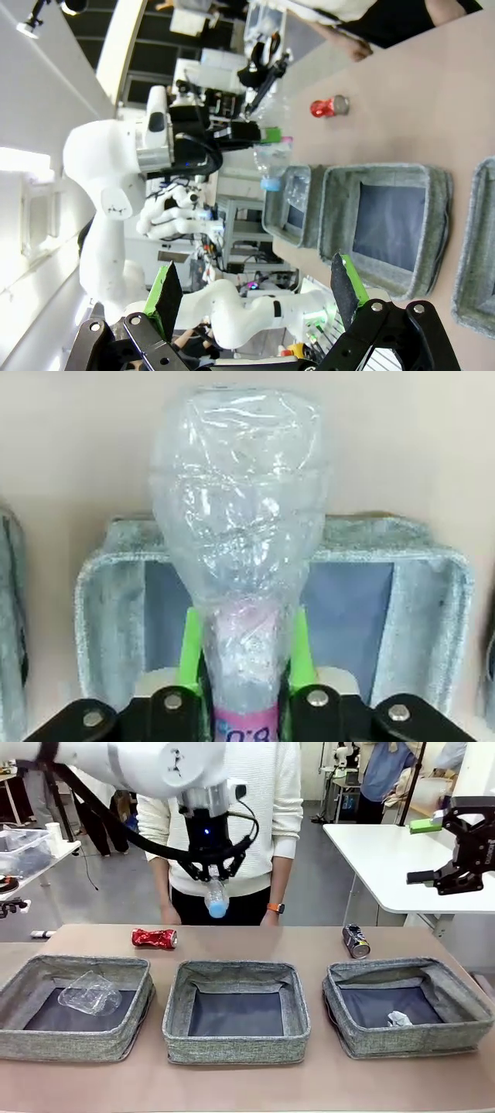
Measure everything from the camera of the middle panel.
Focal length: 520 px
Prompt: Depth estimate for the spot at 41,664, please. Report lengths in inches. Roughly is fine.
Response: About 17 inches

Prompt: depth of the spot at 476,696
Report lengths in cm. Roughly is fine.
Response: About 49 centimeters

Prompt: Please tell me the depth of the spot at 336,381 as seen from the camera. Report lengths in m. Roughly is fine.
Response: About 0.39 meters

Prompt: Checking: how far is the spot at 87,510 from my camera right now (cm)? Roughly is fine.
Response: About 40 centimeters

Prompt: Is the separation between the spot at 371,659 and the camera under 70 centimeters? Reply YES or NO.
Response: YES

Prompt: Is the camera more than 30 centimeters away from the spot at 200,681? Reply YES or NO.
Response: NO

